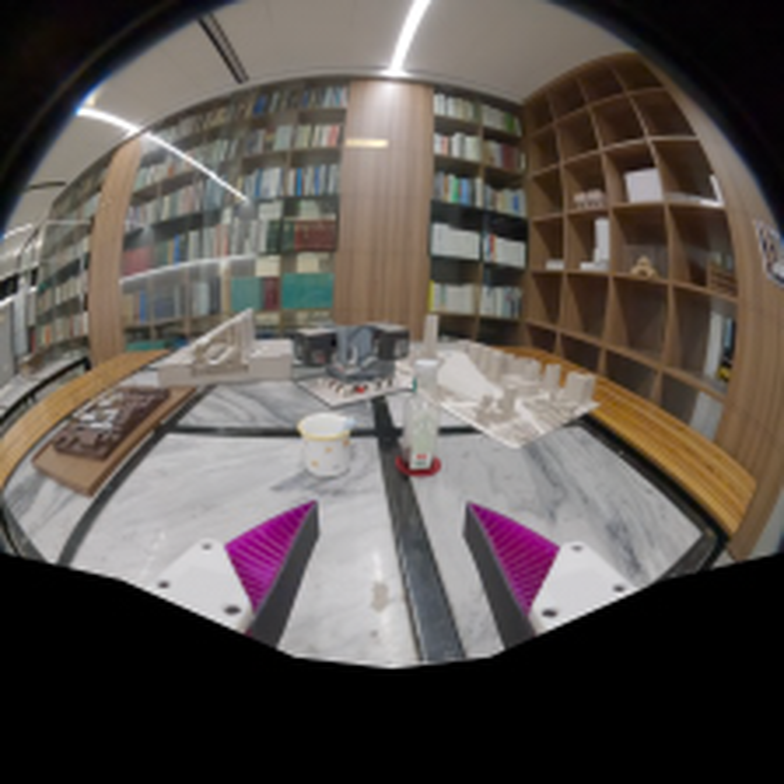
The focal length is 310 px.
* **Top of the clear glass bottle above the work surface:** 20.0 centimeters
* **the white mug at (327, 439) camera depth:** 50.2 centimeters
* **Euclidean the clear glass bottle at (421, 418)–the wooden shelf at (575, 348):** 236.4 centimeters
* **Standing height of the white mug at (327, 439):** 9.1 centimeters
